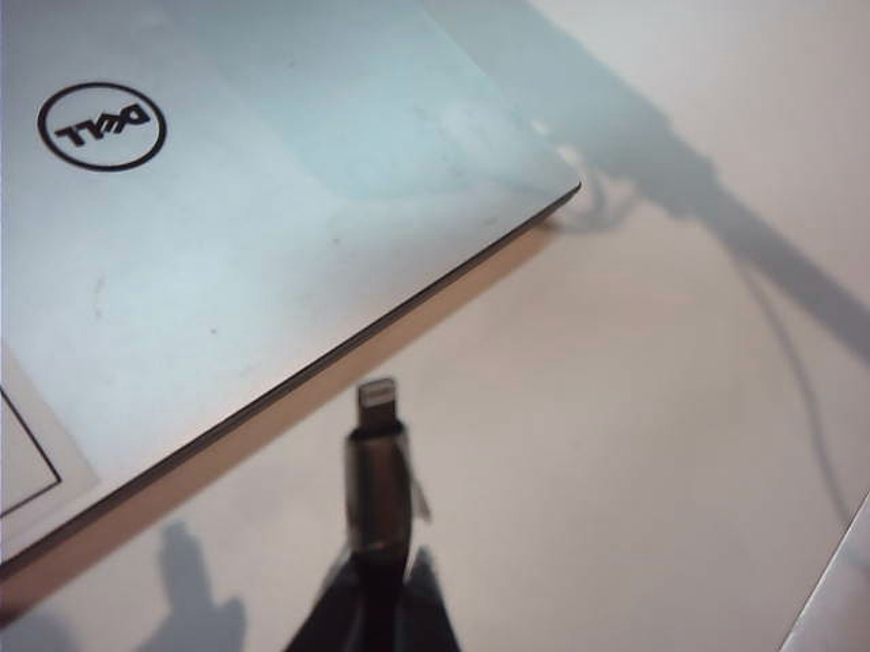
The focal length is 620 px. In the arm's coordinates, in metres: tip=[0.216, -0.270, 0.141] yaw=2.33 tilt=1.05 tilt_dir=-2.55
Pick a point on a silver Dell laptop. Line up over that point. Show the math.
Silver Dell laptop: pixel (242, 179)
Where the gripper would land: (386, 574)
Error right in the image: about -0.046 m
Error up in the image: about 0.145 m
Image right, in the arm's axes = (cos(yaw), sin(yaw)) = (cos(2.33), sin(2.33)) = (-0.688, 0.725)
Image up, in the arm's axes = (-sin(yaw), cos(yaw)) = (-0.725, -0.688)
Move = error right * image right + error up * image up = -0.046 * (-0.688, 0.725) + 0.145 * (-0.725, -0.688) = (-0.073, -0.133) m
New position = tip + move = (0.216, -0.270) + (-0.073, -0.133) = (0.143, -0.403) m
Distance to move = sqrt((-0.073)^2 + (-0.133)^2) = 0.152 m
Lined up already (within 0.02 m)? 0.152 >= 0.02, so no
